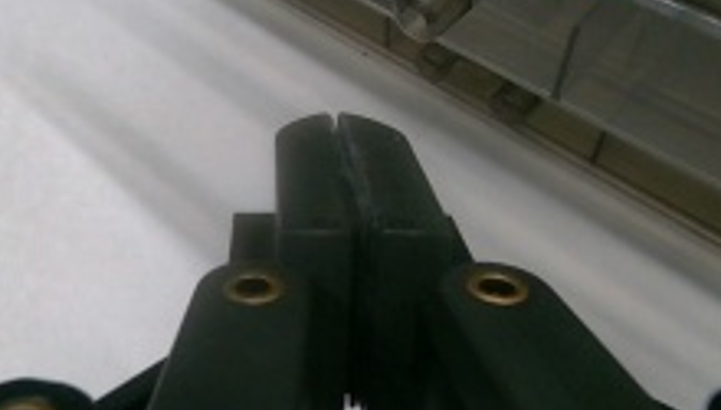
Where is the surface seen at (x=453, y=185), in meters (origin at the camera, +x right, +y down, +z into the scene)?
(0.026, -0.006, 0.208)

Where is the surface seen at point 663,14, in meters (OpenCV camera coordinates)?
(0.043, -0.027, 0.106)

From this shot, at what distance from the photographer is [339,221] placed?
84mm

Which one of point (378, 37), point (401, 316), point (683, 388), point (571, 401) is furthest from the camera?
point (378, 37)

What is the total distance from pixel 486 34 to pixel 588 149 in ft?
0.271

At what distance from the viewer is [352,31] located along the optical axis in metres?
0.233

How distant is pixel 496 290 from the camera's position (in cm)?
7.8

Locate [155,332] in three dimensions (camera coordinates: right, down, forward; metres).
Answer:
(-0.054, 0.034, 0.185)

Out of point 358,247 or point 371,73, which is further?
point 371,73

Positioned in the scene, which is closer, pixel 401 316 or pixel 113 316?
pixel 401 316

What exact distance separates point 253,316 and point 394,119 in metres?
0.156

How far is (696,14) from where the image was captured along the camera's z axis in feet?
0.338

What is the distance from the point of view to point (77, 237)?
0.653ft

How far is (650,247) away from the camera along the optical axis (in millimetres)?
197

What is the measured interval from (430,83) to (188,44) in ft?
0.274

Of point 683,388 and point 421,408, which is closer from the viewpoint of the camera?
point 421,408

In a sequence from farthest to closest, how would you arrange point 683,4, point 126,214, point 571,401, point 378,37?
point 378,37
point 126,214
point 683,4
point 571,401

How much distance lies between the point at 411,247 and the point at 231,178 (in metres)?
0.136

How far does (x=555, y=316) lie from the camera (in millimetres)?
72

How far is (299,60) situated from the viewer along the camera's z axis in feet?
0.766

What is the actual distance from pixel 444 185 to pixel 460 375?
14.1 cm

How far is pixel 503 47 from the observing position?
0.423ft
